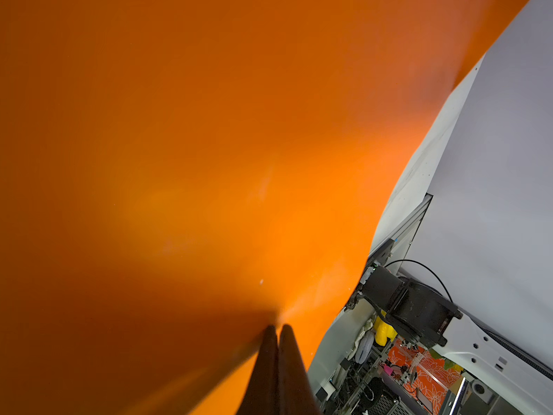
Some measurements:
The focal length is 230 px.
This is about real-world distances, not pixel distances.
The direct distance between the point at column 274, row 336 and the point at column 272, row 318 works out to 9mm.
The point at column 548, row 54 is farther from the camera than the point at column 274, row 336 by 287mm.
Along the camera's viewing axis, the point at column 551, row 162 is 424mm out.
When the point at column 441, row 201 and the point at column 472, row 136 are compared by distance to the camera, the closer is the point at column 472, row 136.
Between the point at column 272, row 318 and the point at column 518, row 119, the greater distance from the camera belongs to the point at column 518, row 119.
